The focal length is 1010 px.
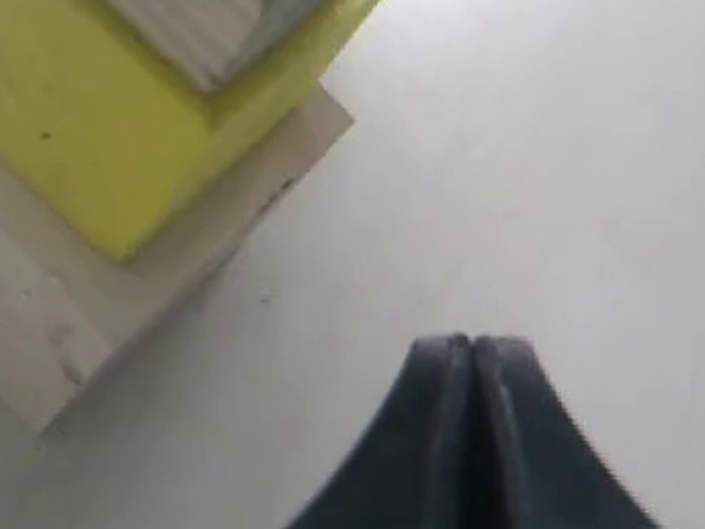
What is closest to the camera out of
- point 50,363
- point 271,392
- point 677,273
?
point 50,363

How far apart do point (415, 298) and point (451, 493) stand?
244mm

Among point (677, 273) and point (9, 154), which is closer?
point (9, 154)

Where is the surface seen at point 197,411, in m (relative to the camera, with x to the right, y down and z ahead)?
(-0.041, 0.039, 0.289)

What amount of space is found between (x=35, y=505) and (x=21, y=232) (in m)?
0.088

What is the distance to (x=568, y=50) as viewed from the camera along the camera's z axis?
1.322ft

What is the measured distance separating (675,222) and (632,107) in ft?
0.171

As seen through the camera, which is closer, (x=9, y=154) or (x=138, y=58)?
(x=138, y=58)

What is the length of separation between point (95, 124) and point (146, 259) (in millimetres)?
43

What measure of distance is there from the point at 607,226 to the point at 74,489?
8.18 inches

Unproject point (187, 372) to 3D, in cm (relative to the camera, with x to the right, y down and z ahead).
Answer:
(-4.5, 2.9, 29.1)

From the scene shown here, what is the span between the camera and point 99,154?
184 millimetres

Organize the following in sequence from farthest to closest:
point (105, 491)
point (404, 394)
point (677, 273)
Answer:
1. point (677, 273)
2. point (105, 491)
3. point (404, 394)

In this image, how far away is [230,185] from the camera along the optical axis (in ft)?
0.738

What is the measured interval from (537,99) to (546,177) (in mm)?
34

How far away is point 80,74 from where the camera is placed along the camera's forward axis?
17.0cm

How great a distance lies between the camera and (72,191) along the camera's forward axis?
198 mm

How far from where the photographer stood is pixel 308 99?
240mm

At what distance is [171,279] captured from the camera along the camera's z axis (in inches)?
8.50

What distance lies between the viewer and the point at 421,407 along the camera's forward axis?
0.099 m

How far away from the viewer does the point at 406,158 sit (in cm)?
34.9

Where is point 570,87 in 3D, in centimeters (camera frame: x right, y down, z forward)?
(8.8, -7.1, 39.6)

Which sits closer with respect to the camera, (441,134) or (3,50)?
(3,50)
